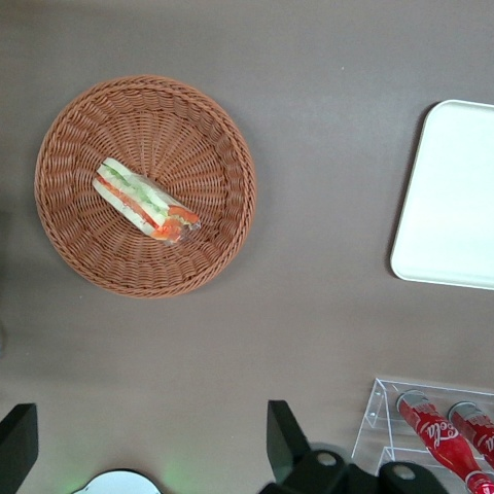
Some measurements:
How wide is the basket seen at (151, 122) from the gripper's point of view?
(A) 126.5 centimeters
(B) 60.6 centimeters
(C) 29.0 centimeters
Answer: (C)
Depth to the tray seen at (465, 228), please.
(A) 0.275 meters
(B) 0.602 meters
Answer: (B)
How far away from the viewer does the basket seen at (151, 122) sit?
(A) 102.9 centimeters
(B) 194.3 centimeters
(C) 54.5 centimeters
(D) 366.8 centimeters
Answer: (C)
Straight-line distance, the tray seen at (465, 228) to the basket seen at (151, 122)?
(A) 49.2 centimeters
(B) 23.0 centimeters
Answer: (A)
